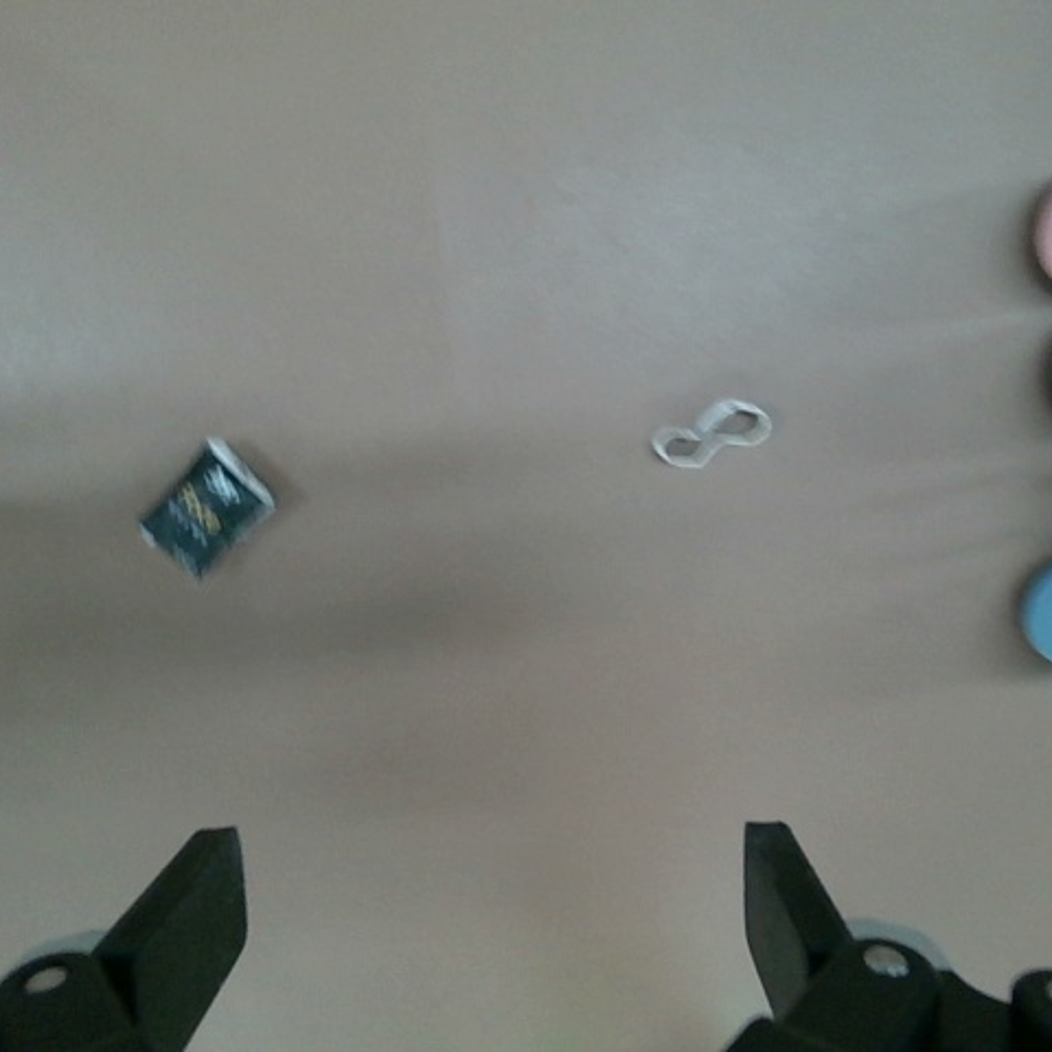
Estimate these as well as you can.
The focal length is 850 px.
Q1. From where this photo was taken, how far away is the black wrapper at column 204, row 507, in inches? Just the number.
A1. 20.8

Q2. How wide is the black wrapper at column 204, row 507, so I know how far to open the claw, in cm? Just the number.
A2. 5.2

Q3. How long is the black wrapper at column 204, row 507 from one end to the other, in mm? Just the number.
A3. 77

